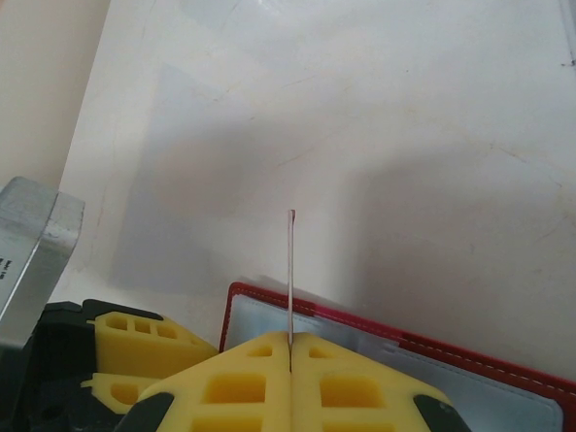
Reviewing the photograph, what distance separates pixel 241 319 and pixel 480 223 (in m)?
0.125

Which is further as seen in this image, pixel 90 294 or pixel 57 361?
pixel 90 294

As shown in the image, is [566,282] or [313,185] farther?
[313,185]

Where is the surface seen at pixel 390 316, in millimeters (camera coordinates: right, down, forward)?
(38, 37, 140)

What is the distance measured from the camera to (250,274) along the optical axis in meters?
0.202

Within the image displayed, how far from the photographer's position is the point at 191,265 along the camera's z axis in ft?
0.799

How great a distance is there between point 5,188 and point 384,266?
12.9 centimetres

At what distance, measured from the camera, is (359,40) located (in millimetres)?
182

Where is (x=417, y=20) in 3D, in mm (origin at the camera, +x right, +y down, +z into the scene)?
(55, -83, 161)

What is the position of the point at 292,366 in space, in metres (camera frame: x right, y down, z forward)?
(0.001, 0.029, 0.073)

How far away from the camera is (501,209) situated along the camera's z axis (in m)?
0.121

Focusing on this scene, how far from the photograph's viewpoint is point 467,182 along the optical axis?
0.430ft

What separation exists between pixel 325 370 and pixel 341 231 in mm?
97

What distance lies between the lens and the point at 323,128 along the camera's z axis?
0.186 meters

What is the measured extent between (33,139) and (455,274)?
635mm

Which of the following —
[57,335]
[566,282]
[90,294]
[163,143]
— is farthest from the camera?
[90,294]

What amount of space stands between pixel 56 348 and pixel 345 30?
19.8 cm

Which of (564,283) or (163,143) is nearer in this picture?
(564,283)

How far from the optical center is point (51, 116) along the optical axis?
1.903 feet

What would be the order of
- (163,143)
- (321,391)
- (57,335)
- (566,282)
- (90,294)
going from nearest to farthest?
(321,391), (566,282), (57,335), (163,143), (90,294)

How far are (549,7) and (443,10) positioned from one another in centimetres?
3.9

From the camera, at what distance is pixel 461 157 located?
13.4 centimetres

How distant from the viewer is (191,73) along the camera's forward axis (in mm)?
307
